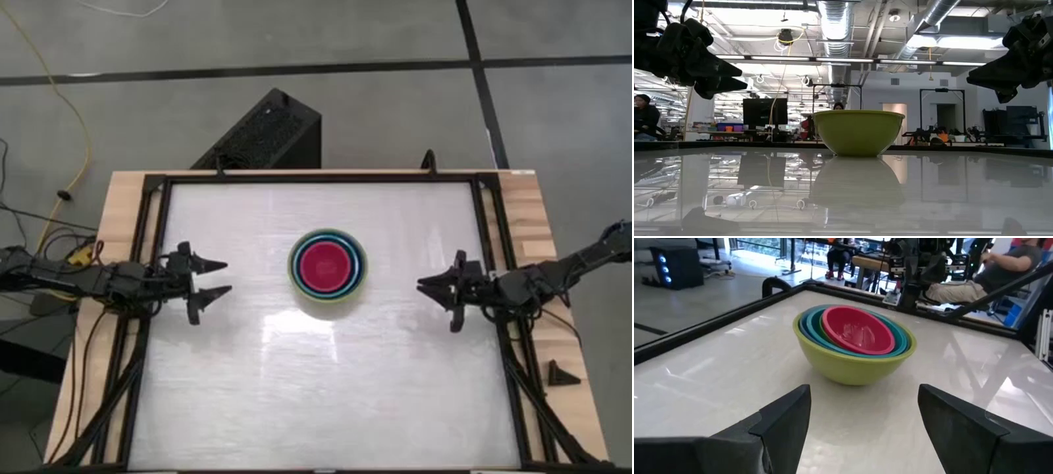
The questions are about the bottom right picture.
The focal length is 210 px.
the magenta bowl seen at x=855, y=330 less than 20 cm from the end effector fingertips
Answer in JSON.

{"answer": false}

